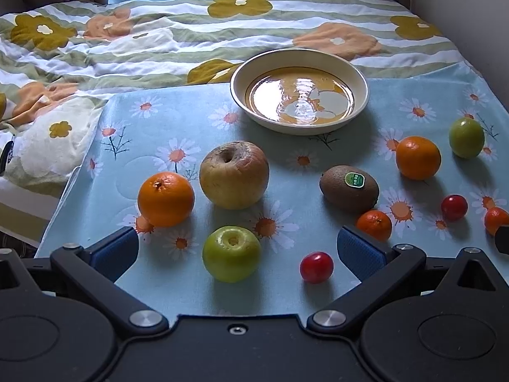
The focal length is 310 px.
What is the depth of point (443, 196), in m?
0.314
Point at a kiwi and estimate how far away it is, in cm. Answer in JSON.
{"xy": [349, 189], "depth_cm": 30.0}
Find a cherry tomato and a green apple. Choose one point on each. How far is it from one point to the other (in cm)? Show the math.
Cherry tomato: at (317, 266), depth ≈ 25.7 cm
Green apple: at (231, 254), depth ≈ 25.3 cm
Difference across the image ≈ 7.6 cm
Depth difference = 25.7 - 25.3 = 0.4 cm
Total distance = √(difference across the image² + depth difference²) = √(7.6² + 0.4²) = 7.6 cm
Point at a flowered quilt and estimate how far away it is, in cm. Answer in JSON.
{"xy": [159, 36], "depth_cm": 105.3}
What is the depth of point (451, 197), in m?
0.287
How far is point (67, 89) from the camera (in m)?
0.918
